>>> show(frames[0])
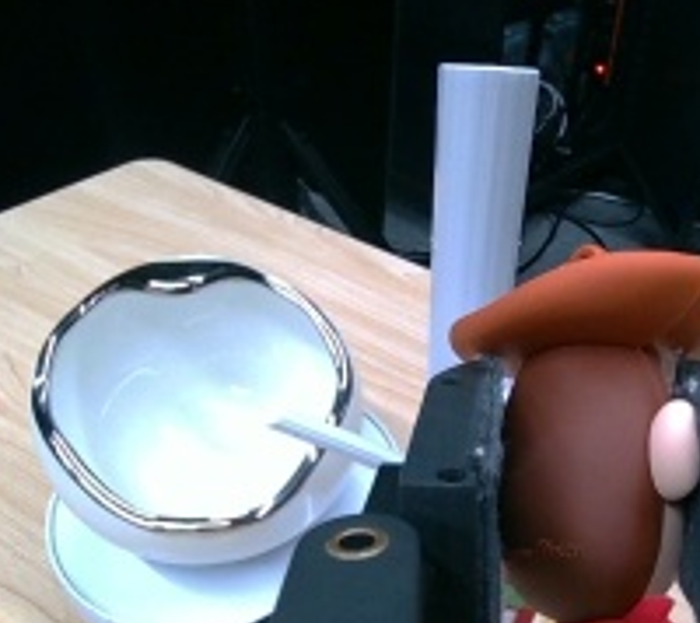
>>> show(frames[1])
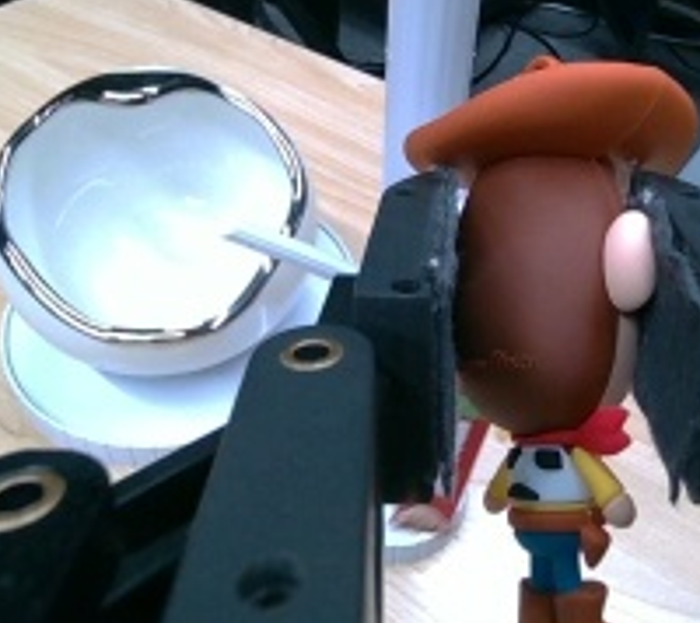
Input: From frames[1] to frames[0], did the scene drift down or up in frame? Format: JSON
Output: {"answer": "down"}
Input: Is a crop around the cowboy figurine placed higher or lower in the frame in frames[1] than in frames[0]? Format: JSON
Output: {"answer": "higher"}
